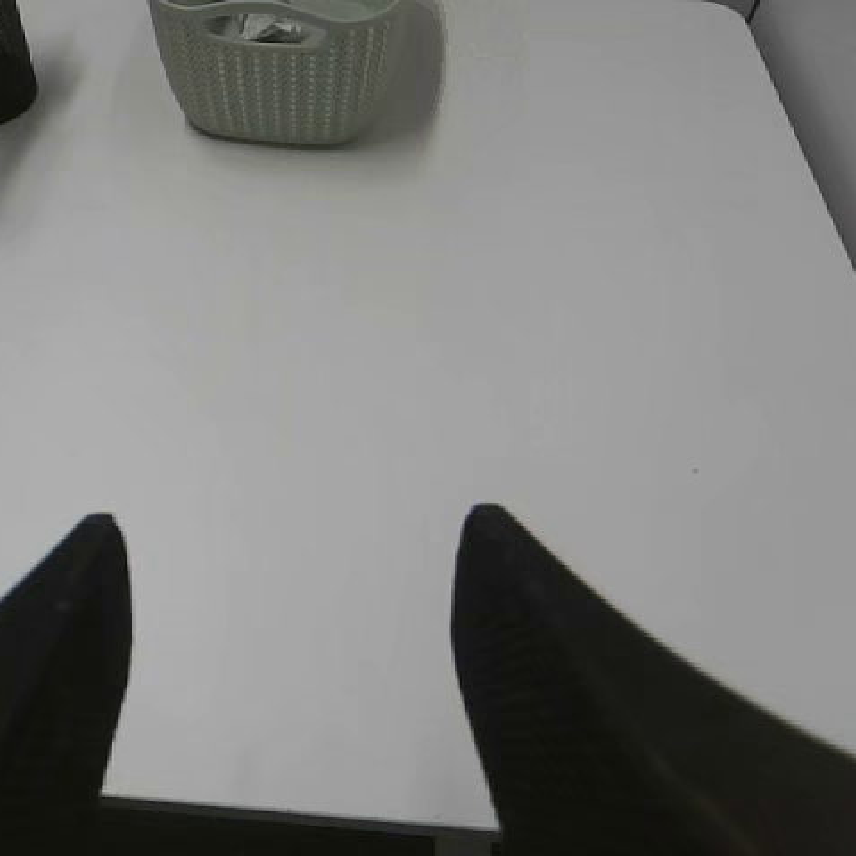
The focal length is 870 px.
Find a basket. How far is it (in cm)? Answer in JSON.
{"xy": [311, 93], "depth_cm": 49.4}
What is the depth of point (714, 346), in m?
0.431
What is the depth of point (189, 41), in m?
0.485
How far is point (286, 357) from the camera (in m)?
0.426
